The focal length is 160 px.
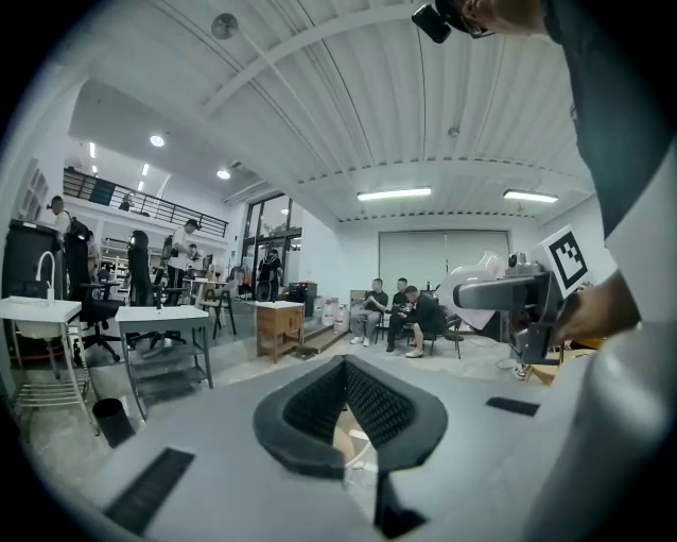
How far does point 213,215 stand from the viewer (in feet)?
19.027

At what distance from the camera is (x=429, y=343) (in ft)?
8.761

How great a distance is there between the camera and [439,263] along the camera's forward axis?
3.495 metres

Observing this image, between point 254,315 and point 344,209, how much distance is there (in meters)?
3.208

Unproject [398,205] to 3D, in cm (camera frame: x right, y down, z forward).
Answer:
(130.2, -142.6, 322.9)

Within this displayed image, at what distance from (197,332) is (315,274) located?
313.1 cm

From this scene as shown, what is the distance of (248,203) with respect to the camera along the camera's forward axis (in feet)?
20.769

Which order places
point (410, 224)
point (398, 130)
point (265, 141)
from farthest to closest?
point (410, 224) → point (265, 141) → point (398, 130)

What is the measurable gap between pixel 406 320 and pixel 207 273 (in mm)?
3539

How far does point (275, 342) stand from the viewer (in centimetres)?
187.5

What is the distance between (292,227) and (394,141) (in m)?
4.327

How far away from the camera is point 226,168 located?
15.143 feet

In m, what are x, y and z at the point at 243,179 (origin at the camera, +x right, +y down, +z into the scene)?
(-3.827, -3.705, 5.415)

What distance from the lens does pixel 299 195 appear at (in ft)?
8.781

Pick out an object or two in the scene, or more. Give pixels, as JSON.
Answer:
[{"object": "container", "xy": [466, 274]}]

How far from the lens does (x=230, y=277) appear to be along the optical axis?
218.65 inches

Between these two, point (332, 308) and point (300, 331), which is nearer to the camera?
point (300, 331)

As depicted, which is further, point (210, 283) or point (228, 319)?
point (228, 319)
